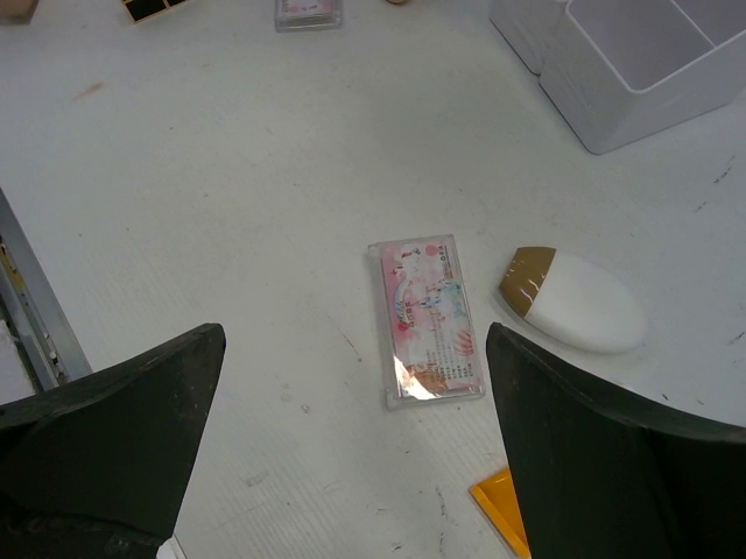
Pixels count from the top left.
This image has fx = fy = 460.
Operator: Does the white multi-compartment box located at column 631, row 69 lie left or right of the jaws?
Robot: Hmm, right.
Operator: How much farther forward along the tool axis is the white multi-compartment box located at column 631, row 69 than the fingertips? Give it in centimetres.
Robot: The white multi-compartment box located at column 631, row 69 is 27.4 cm ahead.
